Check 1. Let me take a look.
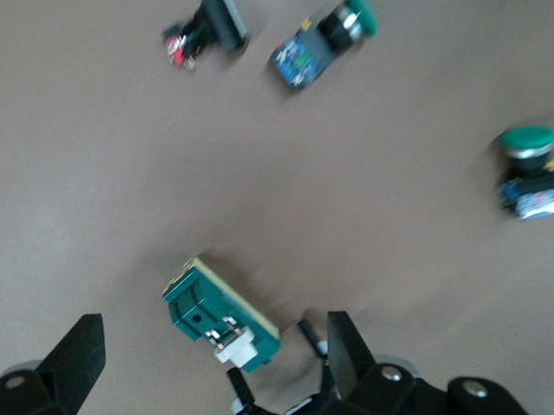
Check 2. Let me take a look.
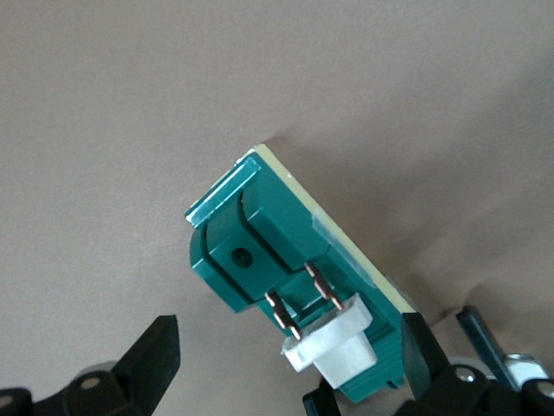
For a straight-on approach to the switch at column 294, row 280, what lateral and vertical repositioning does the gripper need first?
right 0 centimetres, then up 2 centimetres
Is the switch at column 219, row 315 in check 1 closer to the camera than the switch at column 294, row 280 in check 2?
no
